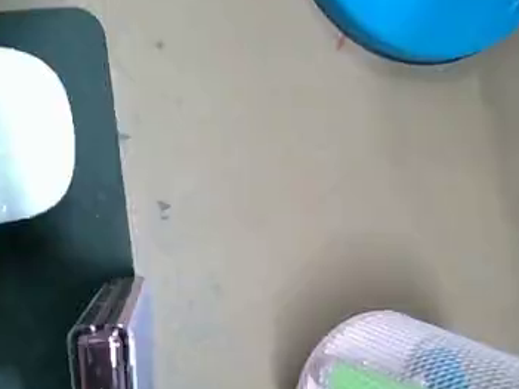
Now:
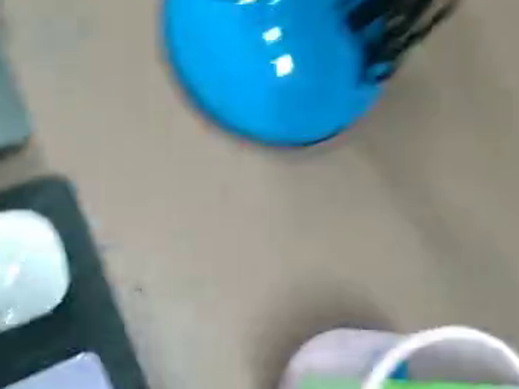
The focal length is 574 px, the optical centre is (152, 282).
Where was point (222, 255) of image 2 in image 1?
[277, 186]
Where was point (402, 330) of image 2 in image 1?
[457, 329]
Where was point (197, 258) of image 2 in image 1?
[244, 182]
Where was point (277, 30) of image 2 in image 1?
out of view
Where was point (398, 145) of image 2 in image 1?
out of view
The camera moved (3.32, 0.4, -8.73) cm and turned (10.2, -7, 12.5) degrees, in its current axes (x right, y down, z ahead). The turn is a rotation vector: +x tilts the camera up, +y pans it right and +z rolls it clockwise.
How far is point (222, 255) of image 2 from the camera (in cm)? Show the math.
In image 1: (277, 186)
Lens distortion: small
Without the rotation = (277, 186) rotated by (-10.2, 7, -12.5) degrees = (336, 254)
Disparity in x = 336 - 222 = 114 px
Pixels from centre = 336 - 152 = 184 px
Depth = (focal length × move right - pixels from centre × move ahead) / disparity = (574 × 3.32 - 184 × (-8.73)) / 114 = (1905.68 - (-1606.32)) / 114 = 3512 / 114 = 30.8 cm
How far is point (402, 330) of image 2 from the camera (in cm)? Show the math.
In image 1: (457, 329)
Lens distortion: small
Without the rotation = (457, 329) rotated by (-10.2, 7, -12.5) degrees = (576, 358)
Disparity in x = 576 - 402 = 174 px
Pixels from centre = 576 - 152 = 424 px
Depth = (focal length × move right - pixels from centre × move ahead) / disparity = (574 × 3.32 - 424 × (-8.73)) / 174 = (1905.68 - (-3701.52)) / 174 = 5607.2 / 174 = 32.2 cm
